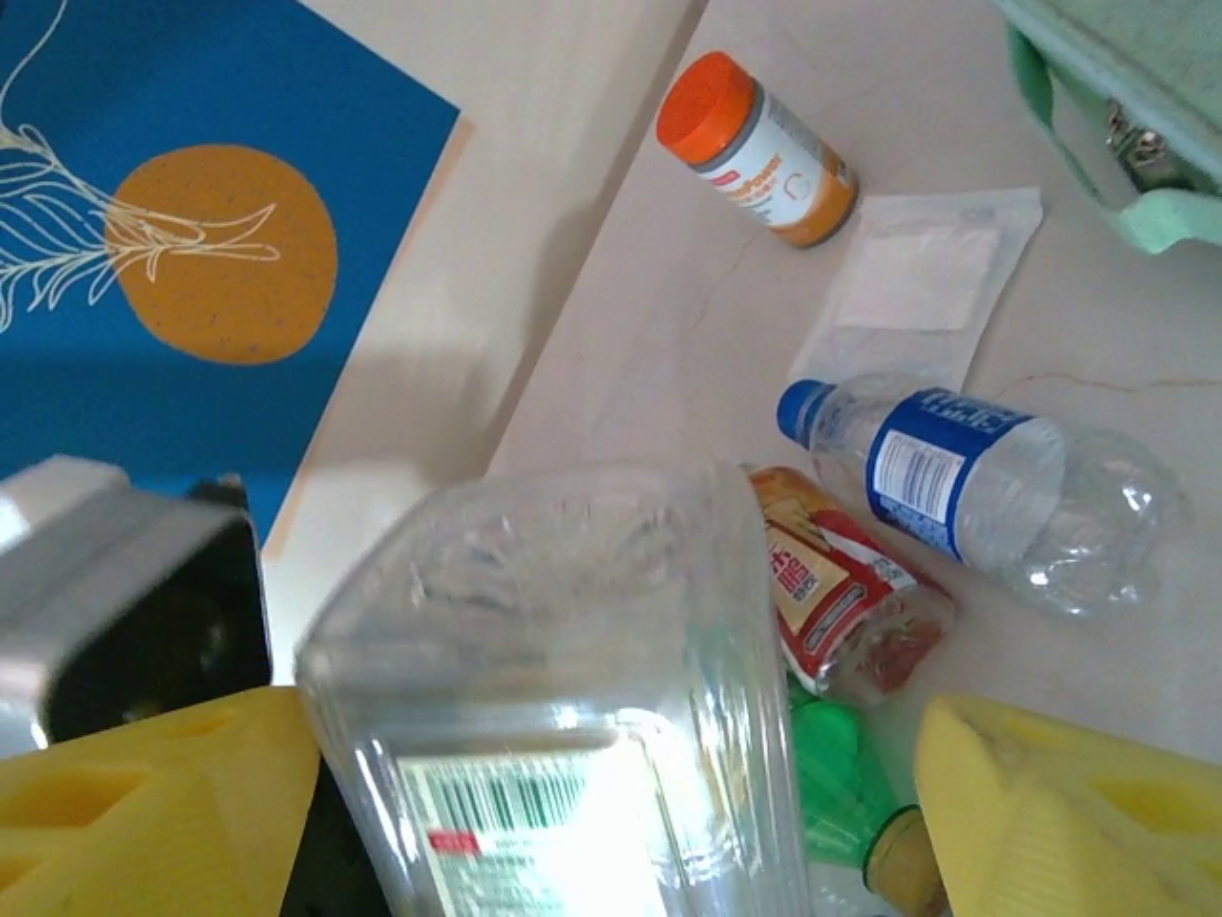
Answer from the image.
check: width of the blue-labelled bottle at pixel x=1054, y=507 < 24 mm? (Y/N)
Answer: N
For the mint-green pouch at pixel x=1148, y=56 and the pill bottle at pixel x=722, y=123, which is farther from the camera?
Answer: the pill bottle
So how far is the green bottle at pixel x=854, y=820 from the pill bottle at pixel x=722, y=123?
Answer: 303 mm
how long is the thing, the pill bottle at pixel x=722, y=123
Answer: 116 mm
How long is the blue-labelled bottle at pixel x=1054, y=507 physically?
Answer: 152 mm
